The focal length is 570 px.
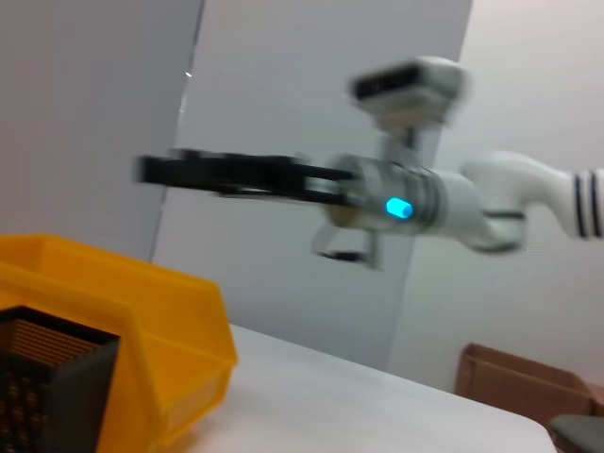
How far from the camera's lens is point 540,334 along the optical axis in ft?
8.590

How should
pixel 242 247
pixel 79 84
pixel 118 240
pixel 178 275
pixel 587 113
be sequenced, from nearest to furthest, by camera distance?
pixel 178 275, pixel 79 84, pixel 118 240, pixel 242 247, pixel 587 113

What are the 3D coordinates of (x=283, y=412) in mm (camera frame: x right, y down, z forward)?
(-12, 180, 567)

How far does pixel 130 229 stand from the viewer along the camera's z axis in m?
0.832

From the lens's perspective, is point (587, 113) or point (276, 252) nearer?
point (276, 252)

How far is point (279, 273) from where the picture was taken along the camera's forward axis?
0.900 metres

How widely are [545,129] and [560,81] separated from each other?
201 mm

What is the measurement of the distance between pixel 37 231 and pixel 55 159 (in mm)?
82

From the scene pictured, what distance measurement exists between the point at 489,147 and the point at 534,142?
0.181 metres

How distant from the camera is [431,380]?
104.42 inches

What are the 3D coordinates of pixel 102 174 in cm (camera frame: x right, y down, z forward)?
(-24.6, -7.1, 73.5)

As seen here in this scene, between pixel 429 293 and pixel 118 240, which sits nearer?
pixel 118 240

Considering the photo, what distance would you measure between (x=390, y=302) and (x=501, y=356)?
6.307 feet

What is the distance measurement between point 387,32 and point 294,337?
1.605 feet

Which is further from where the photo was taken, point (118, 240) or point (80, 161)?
point (118, 240)

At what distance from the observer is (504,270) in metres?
2.609

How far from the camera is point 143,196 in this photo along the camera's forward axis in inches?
33.36

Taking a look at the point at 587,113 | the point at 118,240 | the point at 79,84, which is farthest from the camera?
the point at 587,113

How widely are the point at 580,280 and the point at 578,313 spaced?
15.0 cm

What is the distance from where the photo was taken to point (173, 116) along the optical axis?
881 mm

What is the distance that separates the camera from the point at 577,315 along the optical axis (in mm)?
2598

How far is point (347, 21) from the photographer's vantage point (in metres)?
0.877

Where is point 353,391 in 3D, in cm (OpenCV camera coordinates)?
(6.7, 19.0, 67.7)
